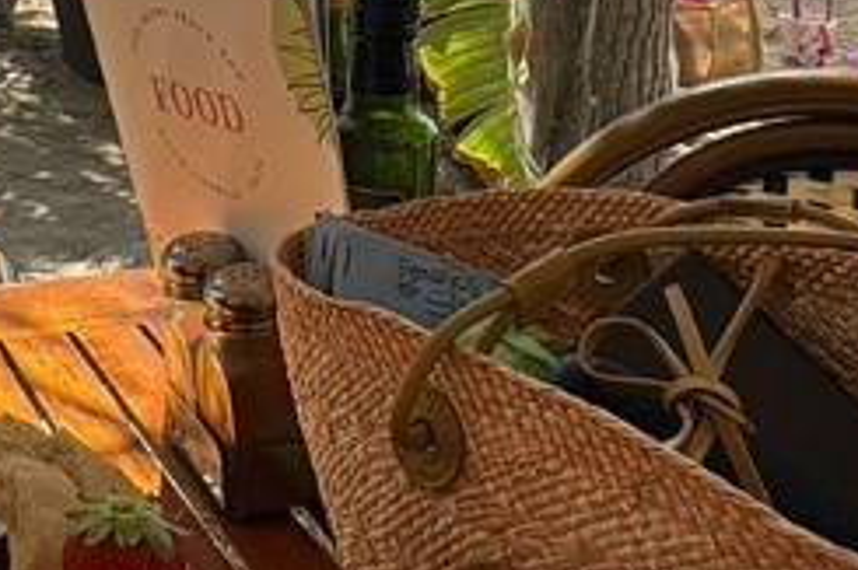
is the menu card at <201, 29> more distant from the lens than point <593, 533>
yes
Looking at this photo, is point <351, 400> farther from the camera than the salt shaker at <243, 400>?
no
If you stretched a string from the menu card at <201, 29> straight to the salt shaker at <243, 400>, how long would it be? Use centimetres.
18.1
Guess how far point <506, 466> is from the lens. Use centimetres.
66.2
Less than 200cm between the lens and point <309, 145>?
yes
